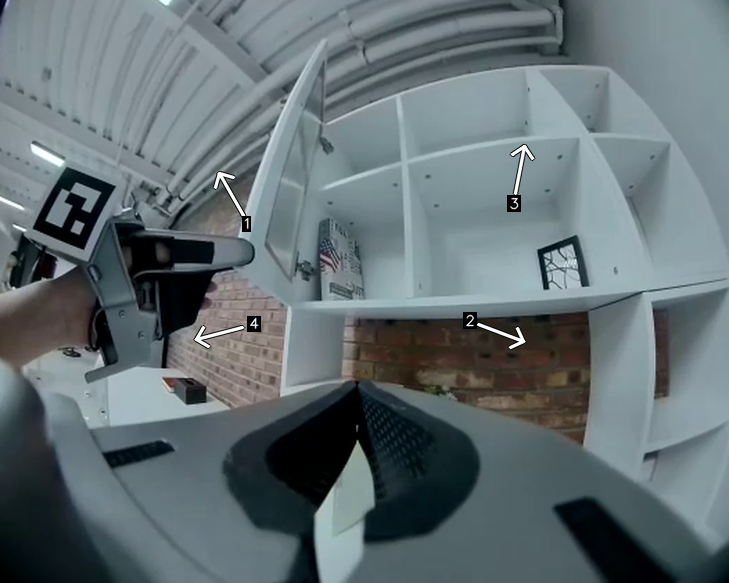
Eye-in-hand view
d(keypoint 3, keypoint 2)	0.48 m
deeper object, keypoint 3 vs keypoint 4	keypoint 4
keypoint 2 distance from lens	0.48 m
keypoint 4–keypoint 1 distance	1.40 m
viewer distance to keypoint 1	1.45 m
